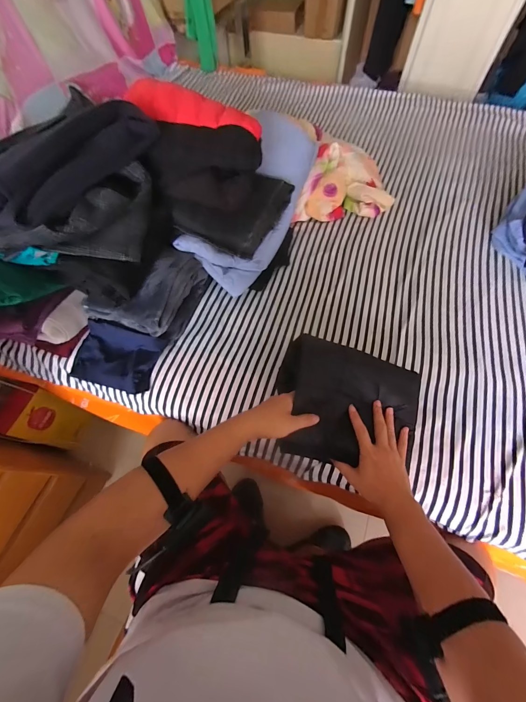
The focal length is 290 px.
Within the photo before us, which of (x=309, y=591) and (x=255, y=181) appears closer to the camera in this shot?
(x=309, y=591)

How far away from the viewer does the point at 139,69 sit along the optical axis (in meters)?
1.160

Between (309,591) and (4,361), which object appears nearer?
(309,591)

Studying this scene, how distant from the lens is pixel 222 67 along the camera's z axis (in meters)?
1.329

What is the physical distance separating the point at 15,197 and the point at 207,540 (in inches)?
24.12

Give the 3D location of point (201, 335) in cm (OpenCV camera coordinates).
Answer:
(-15.5, -4.0, 72.5)

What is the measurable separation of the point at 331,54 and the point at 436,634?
237.6 cm

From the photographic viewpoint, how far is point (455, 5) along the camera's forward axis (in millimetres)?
1255

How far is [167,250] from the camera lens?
2.322 ft

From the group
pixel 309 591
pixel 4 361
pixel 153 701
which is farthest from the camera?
pixel 4 361

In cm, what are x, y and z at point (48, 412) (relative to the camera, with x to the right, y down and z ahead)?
(-65.8, 18.8, 88.1)

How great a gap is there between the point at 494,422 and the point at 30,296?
3.191 ft

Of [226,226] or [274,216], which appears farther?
[274,216]

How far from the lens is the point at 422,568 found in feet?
1.208

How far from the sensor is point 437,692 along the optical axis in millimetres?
325

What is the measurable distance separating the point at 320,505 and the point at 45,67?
64.19 inches

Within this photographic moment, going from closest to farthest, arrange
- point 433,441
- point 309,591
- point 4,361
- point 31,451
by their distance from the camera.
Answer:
1. point 309,591
2. point 433,441
3. point 4,361
4. point 31,451

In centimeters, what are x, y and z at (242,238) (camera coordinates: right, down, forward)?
(-4.8, -26.4, 67.8)

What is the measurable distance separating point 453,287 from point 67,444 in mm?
1293

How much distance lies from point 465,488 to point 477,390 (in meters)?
0.215

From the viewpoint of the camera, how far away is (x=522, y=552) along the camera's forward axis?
52.1 centimetres

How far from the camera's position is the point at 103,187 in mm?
556

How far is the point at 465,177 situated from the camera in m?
0.969
